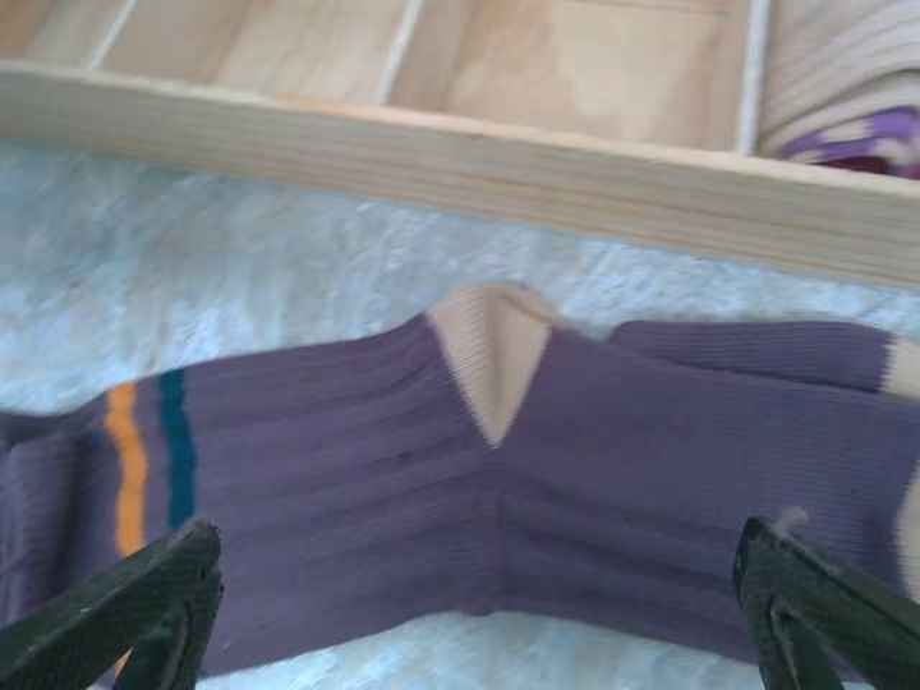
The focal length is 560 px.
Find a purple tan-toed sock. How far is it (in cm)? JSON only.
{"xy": [480, 459], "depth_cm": 17.2}
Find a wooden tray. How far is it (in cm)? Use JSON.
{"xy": [598, 118], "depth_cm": 21.9}
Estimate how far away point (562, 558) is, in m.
0.162
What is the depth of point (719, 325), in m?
0.180
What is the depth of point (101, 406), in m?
0.203
